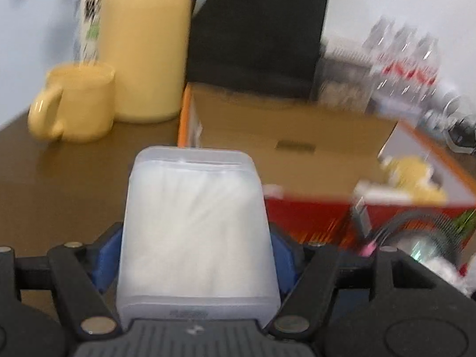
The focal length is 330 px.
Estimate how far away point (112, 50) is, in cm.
44.4
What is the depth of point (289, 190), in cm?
36.7
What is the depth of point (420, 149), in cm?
37.9
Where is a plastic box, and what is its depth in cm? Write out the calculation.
Position in the image: (196, 229)
Endpoints: (121, 237), (270, 234)
Apparent span = sqrt((270 - 121)^2 + (237 - 234)^2) = 149 px
Physical span: about 5.3 cm
Depth = focal length * physical span / apparent span = 330 * 5.3 / 149 = 11.7 cm
